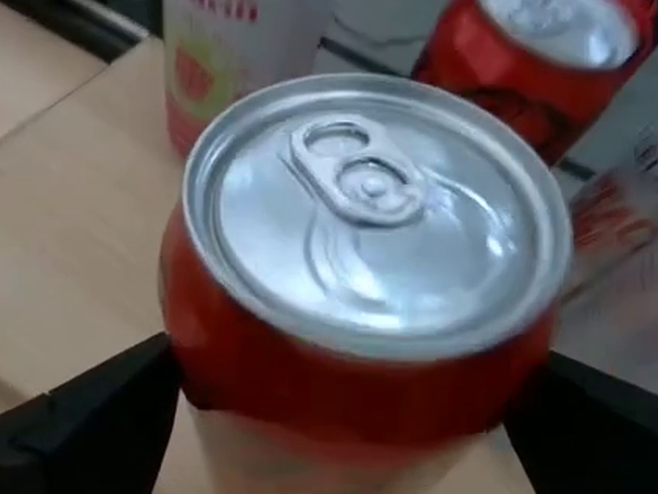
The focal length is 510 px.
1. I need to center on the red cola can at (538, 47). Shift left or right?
Right.
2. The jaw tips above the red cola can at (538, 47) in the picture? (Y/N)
N.
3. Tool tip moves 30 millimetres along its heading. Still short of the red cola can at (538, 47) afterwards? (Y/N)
Y.
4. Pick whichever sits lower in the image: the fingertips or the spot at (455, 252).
The fingertips.
